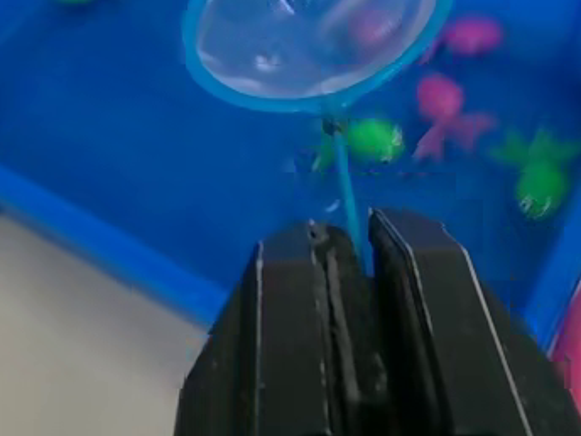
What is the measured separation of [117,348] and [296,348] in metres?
0.228

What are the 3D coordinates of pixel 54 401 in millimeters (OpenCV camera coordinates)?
(-97, 75, 268)

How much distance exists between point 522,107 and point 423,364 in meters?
0.236

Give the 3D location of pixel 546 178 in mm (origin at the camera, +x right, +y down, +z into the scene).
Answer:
(98, -15, 253)

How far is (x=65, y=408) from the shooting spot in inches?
10.46

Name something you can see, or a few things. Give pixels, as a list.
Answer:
- blue-ringed mesh net [320, 9]

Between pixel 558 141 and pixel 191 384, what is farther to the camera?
pixel 558 141

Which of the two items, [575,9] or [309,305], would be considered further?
[575,9]

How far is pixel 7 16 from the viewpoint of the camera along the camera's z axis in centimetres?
33.3

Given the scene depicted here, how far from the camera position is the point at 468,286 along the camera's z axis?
0.226 feet

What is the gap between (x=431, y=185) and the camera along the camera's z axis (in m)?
0.261

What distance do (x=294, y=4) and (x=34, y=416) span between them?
19.1 centimetres

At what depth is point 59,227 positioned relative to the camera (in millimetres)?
221

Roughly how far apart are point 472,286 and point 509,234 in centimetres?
18.8

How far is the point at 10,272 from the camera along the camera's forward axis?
30.3cm

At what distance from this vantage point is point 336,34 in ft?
0.641

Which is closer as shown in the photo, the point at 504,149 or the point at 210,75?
the point at 210,75

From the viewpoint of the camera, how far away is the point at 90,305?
0.287 metres
